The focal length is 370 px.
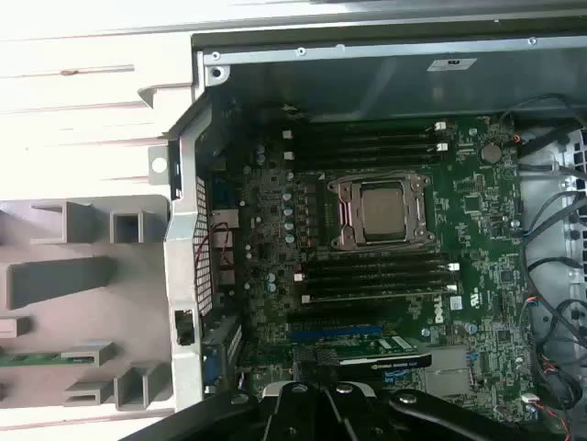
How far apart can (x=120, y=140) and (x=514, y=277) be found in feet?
1.392

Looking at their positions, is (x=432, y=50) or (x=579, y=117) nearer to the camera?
(x=432, y=50)

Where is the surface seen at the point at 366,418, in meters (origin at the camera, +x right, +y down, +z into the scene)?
(0.020, 0.051, 0.095)

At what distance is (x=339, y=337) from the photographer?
0.339 metres

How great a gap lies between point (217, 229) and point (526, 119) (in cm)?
33.7

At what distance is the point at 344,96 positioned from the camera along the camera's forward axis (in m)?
0.304

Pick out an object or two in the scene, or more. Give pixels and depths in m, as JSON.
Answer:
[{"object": "ram", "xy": [32, 357], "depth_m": 0.347}, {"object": "green motherboard", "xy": [478, 210], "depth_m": 0.362}]

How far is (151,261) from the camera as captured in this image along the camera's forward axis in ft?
1.203

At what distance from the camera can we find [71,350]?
0.343 metres

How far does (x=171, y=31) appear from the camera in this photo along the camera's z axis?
1.245ft

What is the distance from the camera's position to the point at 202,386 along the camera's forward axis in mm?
204

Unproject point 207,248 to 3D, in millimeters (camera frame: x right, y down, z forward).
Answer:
(-72, 19, 313)

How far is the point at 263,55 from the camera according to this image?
211 millimetres

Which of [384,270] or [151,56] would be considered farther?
[384,270]

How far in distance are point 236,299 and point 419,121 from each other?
0.827 ft

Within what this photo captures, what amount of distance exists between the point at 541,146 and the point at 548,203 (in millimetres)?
60

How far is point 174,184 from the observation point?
223 millimetres

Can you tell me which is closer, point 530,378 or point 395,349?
point 395,349
